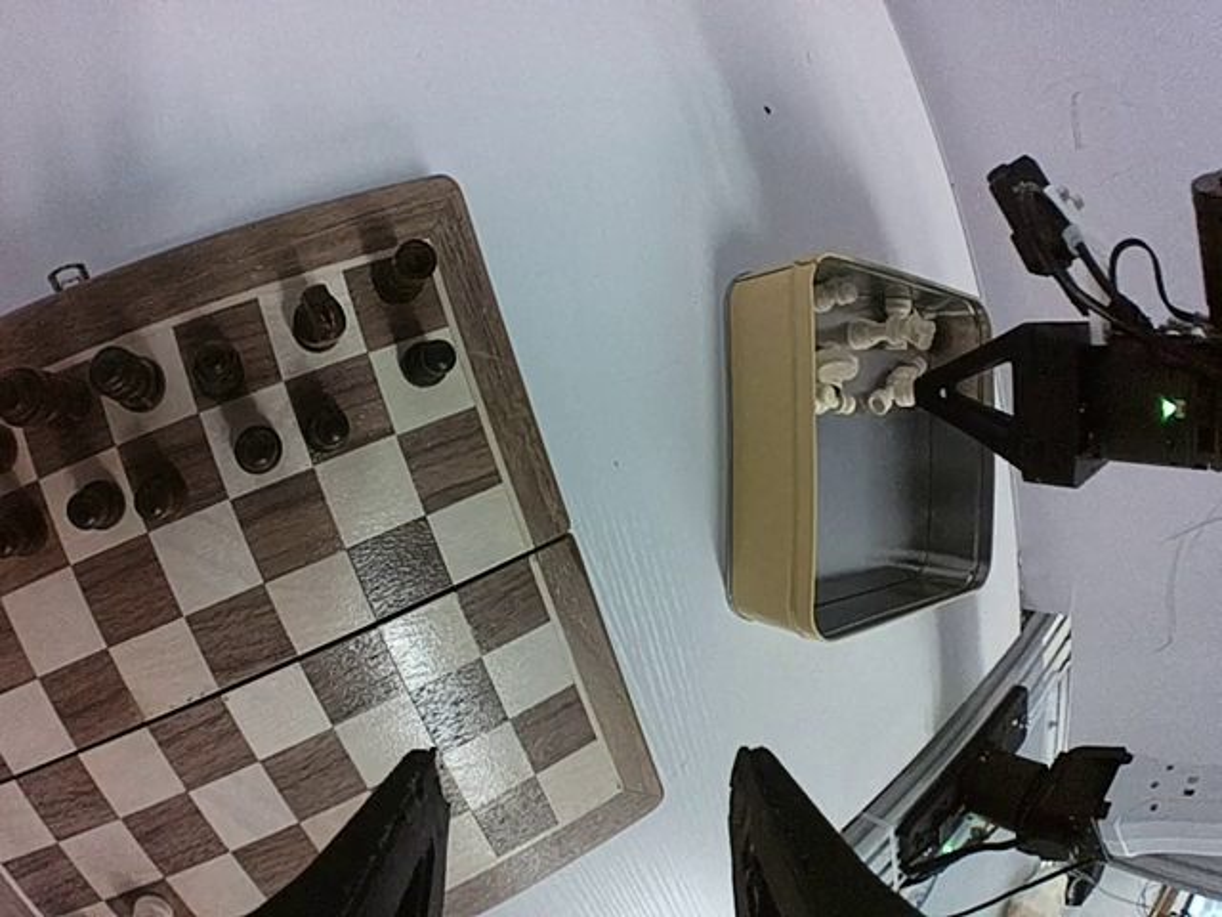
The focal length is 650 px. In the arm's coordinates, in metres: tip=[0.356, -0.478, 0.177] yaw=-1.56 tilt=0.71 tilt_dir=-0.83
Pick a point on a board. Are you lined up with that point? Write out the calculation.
Board: pixel (350, 602)
Where the gripper would land, going straight down: (376, 604)
Offset right in the picture ≈ -0.009 m
Offset up in the picture ≈ 0.000 m
Picture right, in the arm's axes = (cos(yaw), sin(yaw)) = (cos(-1.56), sin(-1.56)) = (0.011, -1.000)
Picture up, in the arm's axes = (-sin(yaw), cos(yaw)) = (1.000, 0.011)
Move = offset right · picture right + offset up · picture up = -0.009 · (0.011, -1.000) + 0.000 · (1.000, 0.011) = (0.000, 0.009) m
New position = tip + move = (0.356, -0.478) + (0.000, 0.009) = (0.356, -0.469) m
Length of the move = √(0.000² + 0.009²) = 0.009 m
Lined up (within 0.02 m)? 0.009 < 0.02, so yes
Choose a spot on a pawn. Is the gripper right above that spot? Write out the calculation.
Pawn: pixel (96, 507)
Where the gripper would land, going straight down: (376, 604)
Offset right in the picture ≈ -0.094 m
Offset up in the picture ≈ 0.035 m
Picture right, in the arm's axes = (cos(yaw), sin(yaw)) = (cos(-1.56), sin(-1.56)) = (0.011, -1.000)
Picture up, in the arm's axes = (-sin(yaw), cos(yaw)) = (1.000, 0.011)
Move = offset right · picture right + offset up · picture up = -0.094 · (0.011, -1.000) + 0.035 · (1.000, 0.011) = (0.034, 0.094) m
New position = tip + move = (0.356, -0.478) + (0.034, 0.094) = (0.390, -0.384) m
Length of the move = √(0.034² + 0.094²) = 0.100 m
Lined up (within 0.02 m)? 0.100 ≥ 0.02, so no
